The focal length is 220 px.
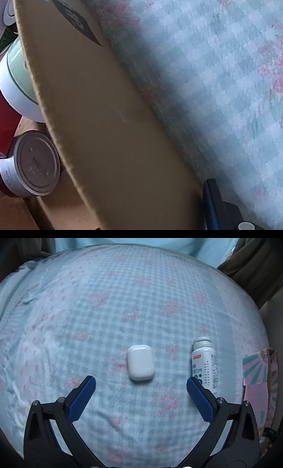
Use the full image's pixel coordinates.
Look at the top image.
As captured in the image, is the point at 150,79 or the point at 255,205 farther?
the point at 150,79

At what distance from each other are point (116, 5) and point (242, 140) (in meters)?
0.249

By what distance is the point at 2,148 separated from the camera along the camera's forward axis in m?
0.229

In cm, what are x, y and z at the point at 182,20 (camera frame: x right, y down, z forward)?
(4.6, -11.6, 24.9)

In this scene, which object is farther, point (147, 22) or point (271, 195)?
point (147, 22)

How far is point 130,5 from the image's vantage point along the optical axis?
28.1cm

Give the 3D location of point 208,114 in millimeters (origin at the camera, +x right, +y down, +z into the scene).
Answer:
(72, -1, 229)

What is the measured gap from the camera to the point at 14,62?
20.8cm

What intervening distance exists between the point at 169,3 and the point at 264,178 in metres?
0.239

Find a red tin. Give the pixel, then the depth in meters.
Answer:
(31,165), 0.253 meters

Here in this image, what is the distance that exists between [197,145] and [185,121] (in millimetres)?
30

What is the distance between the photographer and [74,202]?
276 millimetres

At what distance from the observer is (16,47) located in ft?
0.697

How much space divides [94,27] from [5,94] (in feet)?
0.447

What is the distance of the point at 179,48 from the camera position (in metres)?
0.248

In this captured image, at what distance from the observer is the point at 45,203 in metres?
0.302

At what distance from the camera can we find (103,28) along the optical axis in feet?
0.972
